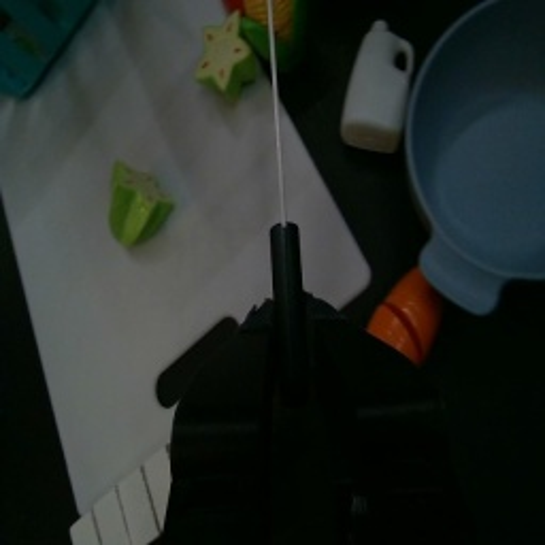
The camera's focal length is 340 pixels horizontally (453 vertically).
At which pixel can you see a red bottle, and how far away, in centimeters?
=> Not in frame
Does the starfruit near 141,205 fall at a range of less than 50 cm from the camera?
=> Yes
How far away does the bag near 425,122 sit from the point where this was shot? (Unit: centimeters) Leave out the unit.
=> No bag in this image
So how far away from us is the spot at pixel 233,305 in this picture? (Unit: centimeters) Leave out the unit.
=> 26
